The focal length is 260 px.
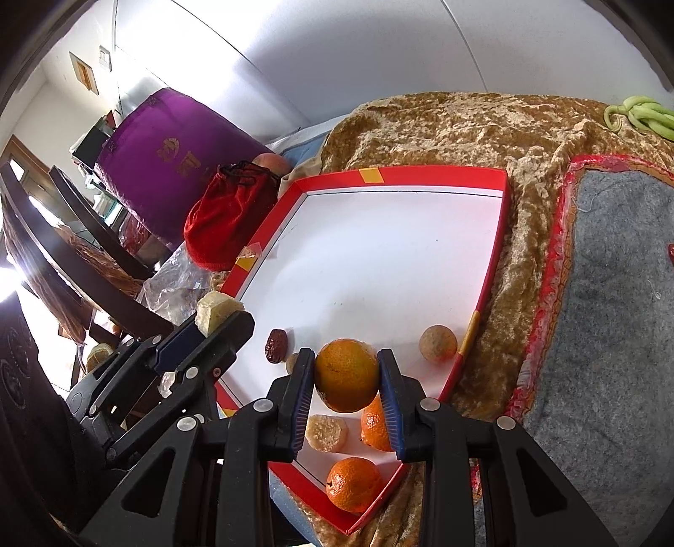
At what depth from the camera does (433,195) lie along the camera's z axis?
20.9 centimetres

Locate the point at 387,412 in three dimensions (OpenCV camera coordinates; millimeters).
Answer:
(17, 48, 92)

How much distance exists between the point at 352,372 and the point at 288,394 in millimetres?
30

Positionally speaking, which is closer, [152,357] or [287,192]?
[152,357]

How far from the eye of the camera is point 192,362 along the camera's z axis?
107 millimetres

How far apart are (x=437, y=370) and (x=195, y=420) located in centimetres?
13.0

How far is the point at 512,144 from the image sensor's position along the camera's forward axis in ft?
0.579

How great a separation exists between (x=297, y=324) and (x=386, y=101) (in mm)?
326

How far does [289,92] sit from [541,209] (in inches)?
20.00

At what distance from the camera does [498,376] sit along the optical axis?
0.121 m

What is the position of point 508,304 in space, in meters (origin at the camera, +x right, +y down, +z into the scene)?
(0.100, 0.010, 0.135)

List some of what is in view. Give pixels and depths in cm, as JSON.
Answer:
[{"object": "orange", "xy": [346, 375], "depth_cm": 10.3}]

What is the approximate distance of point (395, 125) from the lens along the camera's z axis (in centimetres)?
28.9

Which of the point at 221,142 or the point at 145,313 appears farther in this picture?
the point at 221,142

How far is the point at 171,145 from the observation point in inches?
12.42

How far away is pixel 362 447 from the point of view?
0.143 metres

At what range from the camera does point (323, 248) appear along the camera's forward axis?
257mm
